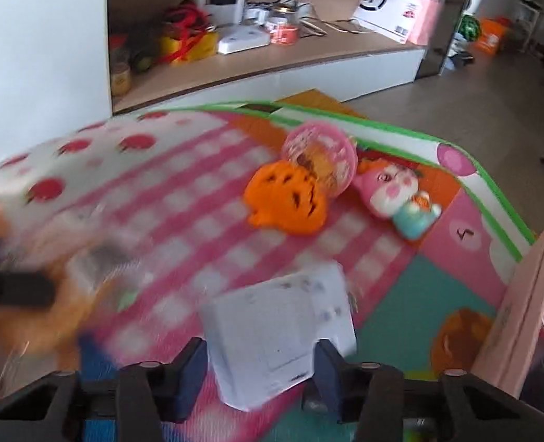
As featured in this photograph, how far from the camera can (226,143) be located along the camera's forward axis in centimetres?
31.0

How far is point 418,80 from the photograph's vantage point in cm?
200.9

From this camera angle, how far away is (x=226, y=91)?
3.477ft

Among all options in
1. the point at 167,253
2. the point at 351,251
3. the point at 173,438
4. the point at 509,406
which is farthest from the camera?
the point at 351,251

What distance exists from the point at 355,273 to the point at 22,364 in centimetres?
20.3

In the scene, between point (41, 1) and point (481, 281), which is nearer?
point (481, 281)

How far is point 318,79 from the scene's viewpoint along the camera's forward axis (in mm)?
1339

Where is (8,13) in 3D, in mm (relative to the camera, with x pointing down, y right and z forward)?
(-386, -461, 503)

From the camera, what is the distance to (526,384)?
150 millimetres

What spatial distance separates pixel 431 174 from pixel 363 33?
1530 mm

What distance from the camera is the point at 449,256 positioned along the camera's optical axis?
0.880ft

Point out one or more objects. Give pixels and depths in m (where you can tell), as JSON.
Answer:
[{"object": "mat", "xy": [176, 216], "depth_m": 0.247}, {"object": "pink box", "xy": [525, 305], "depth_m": 0.180}, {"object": "pink round toy", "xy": [322, 154], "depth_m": 0.266}, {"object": "white tissue pack", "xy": [285, 326]}, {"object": "orange pumpkin toy", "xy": [288, 206], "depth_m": 0.246}, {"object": "pink animal toy", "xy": [392, 195], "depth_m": 0.257}]

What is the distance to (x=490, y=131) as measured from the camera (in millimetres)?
1757

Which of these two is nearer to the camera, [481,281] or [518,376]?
[518,376]

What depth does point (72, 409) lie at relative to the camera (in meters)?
0.065

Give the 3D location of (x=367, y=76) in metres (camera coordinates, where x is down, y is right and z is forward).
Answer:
(-0.630, 0.412, 1.569)

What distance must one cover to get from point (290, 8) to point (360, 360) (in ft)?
4.280

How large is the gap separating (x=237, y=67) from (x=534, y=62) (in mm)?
4240
